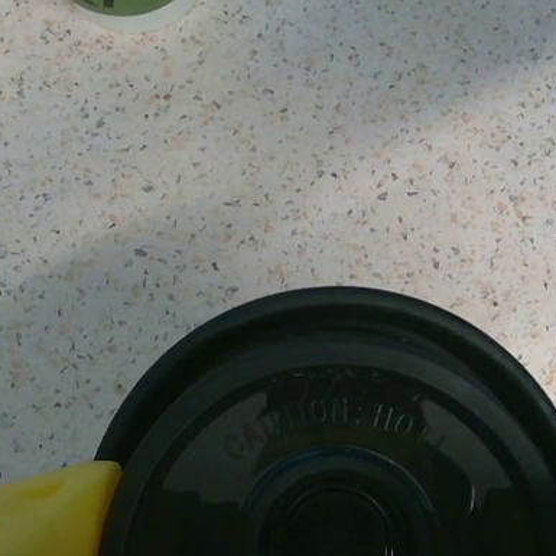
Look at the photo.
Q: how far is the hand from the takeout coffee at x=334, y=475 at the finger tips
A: 1.0 cm
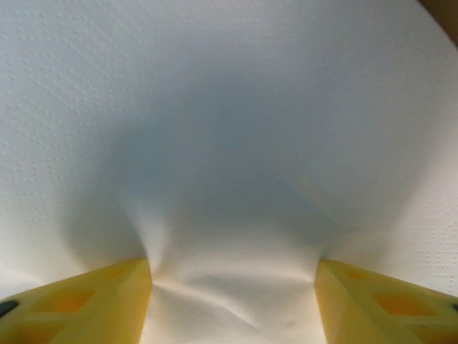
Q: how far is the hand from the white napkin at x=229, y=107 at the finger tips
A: 5.4 cm
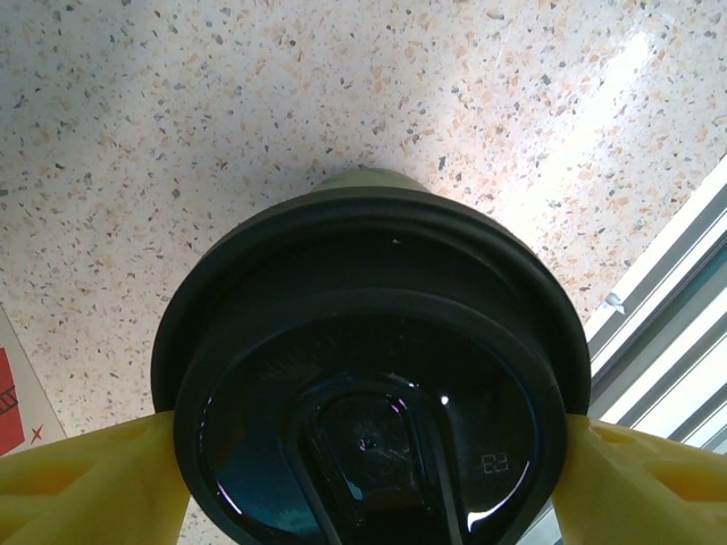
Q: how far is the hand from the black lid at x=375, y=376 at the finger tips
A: 2.2 cm
